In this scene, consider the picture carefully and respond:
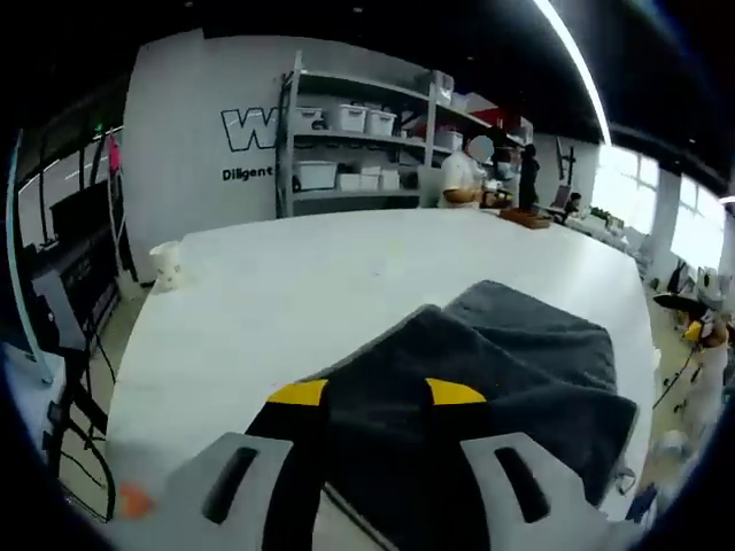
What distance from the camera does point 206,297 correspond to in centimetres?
36.8

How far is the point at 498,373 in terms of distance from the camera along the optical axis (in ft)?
0.78

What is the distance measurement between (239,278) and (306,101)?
2489mm

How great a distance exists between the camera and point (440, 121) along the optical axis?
9.738 ft

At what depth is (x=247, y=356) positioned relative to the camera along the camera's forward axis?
10.33 inches

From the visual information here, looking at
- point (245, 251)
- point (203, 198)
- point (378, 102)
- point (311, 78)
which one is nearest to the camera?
point (245, 251)

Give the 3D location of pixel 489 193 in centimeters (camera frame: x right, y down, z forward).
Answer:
(78.4, -54.0, 141.7)

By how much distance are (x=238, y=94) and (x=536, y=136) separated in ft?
21.86

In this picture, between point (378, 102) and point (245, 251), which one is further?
point (378, 102)

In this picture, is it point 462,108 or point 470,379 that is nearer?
point 470,379

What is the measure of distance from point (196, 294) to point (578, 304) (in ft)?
2.68

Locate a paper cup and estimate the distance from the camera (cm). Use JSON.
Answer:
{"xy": [165, 264], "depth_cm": 35.1}

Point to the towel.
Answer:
(517, 355)

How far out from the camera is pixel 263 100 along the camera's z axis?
1.83m

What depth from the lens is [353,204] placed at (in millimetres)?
2899

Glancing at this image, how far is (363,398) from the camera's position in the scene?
21.3 centimetres

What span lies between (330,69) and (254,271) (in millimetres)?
2801

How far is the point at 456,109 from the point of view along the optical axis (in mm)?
2384

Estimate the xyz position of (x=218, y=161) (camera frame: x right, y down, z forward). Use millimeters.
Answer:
(-1518, -1125, 1870)
